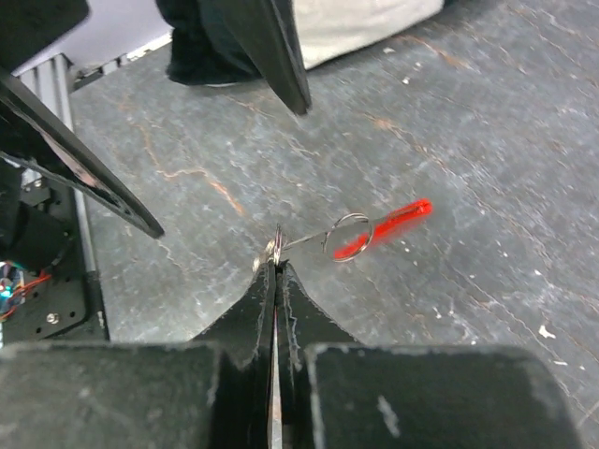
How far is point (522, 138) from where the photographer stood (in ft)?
1.22

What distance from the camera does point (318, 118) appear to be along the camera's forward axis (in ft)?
1.41

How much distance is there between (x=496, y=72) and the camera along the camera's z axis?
1.327ft

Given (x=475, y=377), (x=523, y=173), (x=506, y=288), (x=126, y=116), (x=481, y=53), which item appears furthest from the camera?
(x=126, y=116)

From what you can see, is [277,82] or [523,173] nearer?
[277,82]

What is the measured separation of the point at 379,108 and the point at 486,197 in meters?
0.14

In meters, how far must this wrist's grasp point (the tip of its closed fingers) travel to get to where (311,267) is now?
0.22

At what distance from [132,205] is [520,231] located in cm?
31.6

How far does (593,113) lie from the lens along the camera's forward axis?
0.37 meters

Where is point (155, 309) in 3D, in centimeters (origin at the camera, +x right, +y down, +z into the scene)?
(-14.0, 8.2, 38.6)

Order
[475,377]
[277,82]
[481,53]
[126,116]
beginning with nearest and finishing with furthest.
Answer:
[475,377] → [277,82] → [481,53] → [126,116]

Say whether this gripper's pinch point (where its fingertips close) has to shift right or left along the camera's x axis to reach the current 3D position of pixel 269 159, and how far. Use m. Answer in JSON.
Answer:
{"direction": "left", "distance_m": 0.024}

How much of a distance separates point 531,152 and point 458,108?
0.254 ft

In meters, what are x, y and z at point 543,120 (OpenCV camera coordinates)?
(0.221, -0.095, 0.375)

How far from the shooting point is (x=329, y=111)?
16.91 inches

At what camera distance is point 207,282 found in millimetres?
385

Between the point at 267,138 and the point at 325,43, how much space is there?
11.5 cm

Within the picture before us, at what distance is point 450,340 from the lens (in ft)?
1.05

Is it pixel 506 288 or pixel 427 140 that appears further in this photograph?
pixel 427 140

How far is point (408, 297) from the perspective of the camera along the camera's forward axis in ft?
1.12

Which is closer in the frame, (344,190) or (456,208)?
(456,208)

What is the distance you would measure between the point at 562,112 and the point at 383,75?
0.17m

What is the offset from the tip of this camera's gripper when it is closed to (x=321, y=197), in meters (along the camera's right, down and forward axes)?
(0.029, -0.043, 0.244)

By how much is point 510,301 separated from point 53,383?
349 millimetres

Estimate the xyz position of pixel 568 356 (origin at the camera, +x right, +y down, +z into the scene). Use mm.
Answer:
(196, 96, 301)

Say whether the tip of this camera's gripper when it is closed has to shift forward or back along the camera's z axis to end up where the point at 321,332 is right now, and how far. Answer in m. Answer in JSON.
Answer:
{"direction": "back", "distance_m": 0.066}

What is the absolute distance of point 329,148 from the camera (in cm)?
41.3
